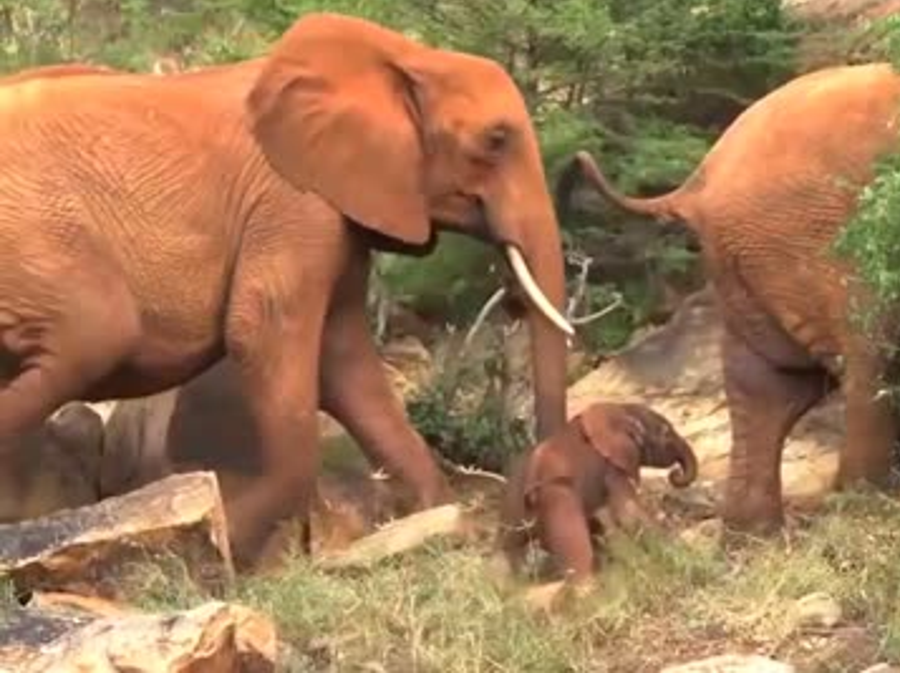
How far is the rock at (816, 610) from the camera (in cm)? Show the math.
Edges: (790, 610), (843, 610)
True size ≈ 16.3 cm
Size in pixels = 843 − 790 = 53 px
Focal length ≈ 5310 px
Depth = focal length × true size / size in pixels = 5310 × 16.3 / 53 = 1633.1 cm
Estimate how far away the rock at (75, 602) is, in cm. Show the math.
Edges: (30, 597), (138, 612)
True size ≈ 32.8 cm
Size in pixels = √((138 − 30)² + (612 − 597)²) = 109 px
Depth = focal length × true size / size in pixels = 5310 × 32.8 / 109 = 1597.9 cm
